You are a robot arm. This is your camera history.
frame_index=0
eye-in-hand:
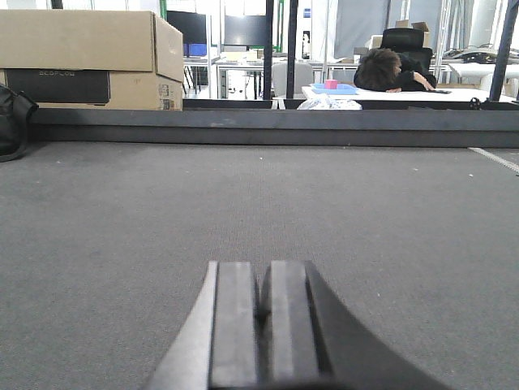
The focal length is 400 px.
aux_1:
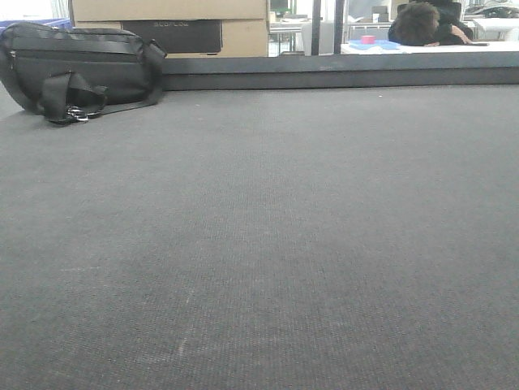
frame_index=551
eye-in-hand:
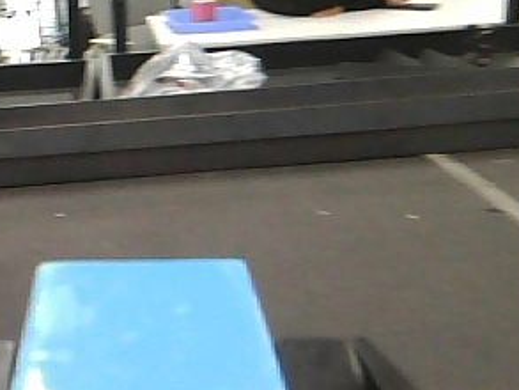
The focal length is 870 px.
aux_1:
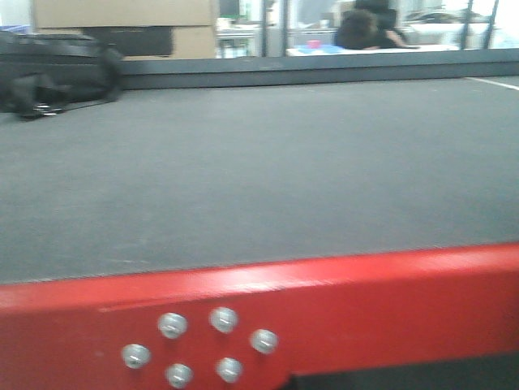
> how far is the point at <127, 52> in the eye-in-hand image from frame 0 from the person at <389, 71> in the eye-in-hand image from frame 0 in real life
They're about 161.5cm apart.
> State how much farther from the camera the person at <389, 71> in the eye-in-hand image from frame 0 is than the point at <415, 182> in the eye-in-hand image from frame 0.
Just about 144.7cm.
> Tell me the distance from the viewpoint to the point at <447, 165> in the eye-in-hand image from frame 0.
It's 77.5cm away.
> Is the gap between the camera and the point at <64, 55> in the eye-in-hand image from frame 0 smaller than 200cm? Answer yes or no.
yes
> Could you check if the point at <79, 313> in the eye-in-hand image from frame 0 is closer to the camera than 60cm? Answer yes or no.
yes
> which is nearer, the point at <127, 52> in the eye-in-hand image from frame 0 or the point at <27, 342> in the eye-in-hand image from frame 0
The point at <27, 342> in the eye-in-hand image from frame 0 is in front.
